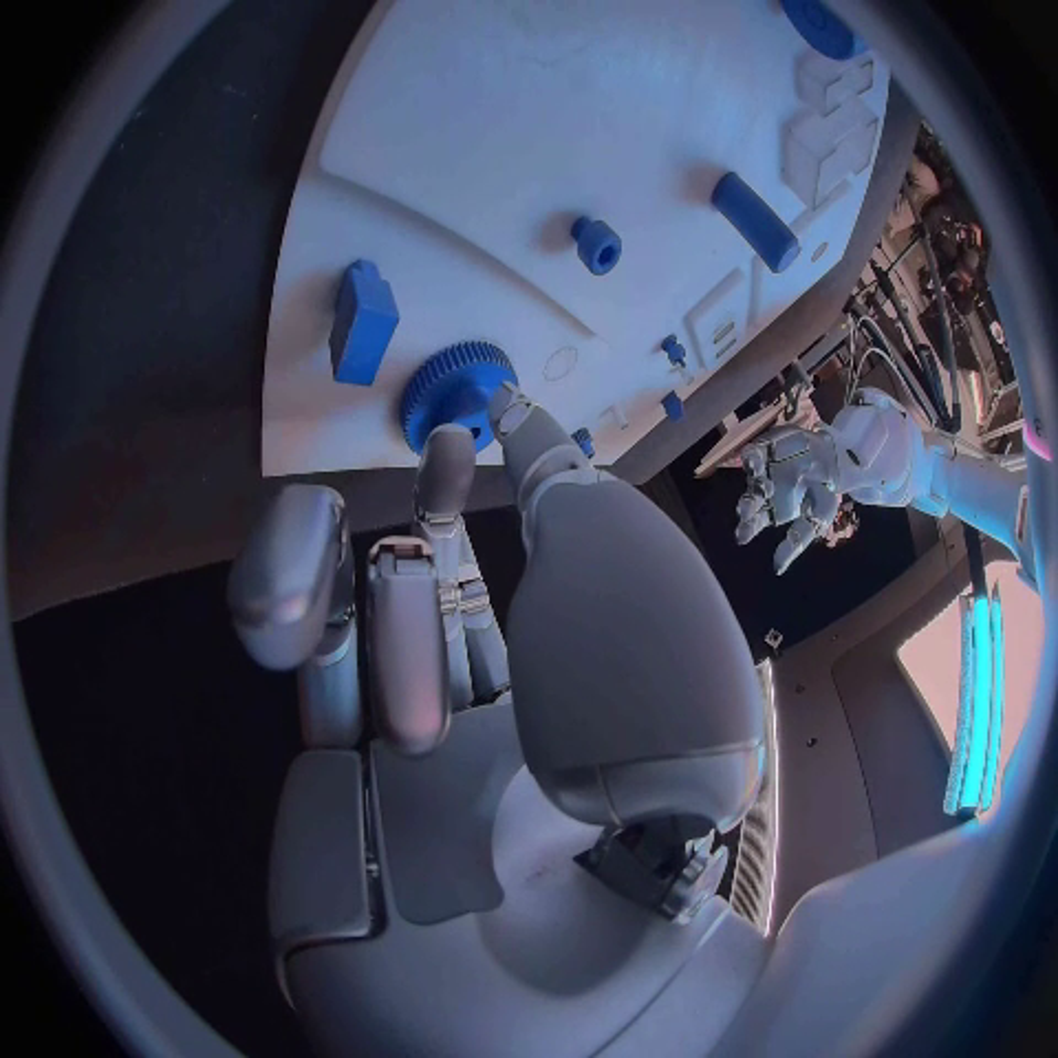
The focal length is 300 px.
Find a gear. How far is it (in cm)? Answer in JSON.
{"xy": [452, 395], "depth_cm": 12.0}
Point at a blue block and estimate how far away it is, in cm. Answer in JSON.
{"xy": [364, 320], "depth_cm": 6.1}
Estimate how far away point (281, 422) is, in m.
0.10
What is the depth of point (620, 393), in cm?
22.8
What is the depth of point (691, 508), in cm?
244.7
